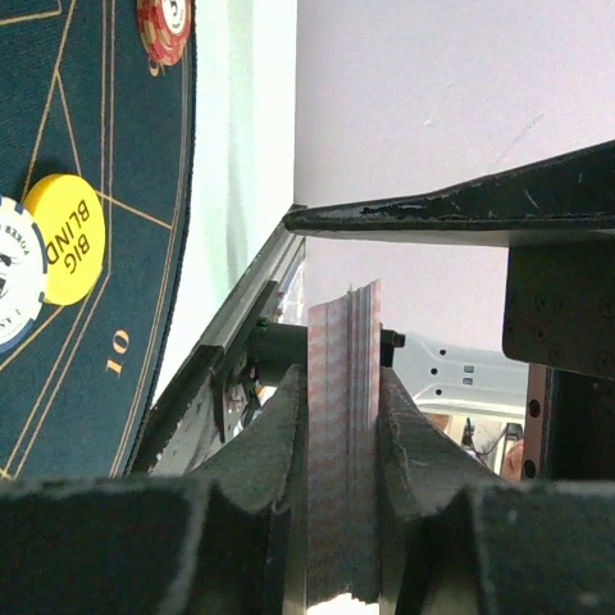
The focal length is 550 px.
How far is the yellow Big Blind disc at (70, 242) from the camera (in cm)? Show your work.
Physical size ≈ 5.0 cm
Opposite edges: (55, 175), (83, 296)
Size in the image = √((83 - 55)² + (296 - 175)²) = 124 px
Distance = focal length × physical size / size in the image = 550 × 5.0 / 124 = 22.2 cm
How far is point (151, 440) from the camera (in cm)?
35.4
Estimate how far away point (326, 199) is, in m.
0.78
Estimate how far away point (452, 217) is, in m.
0.13
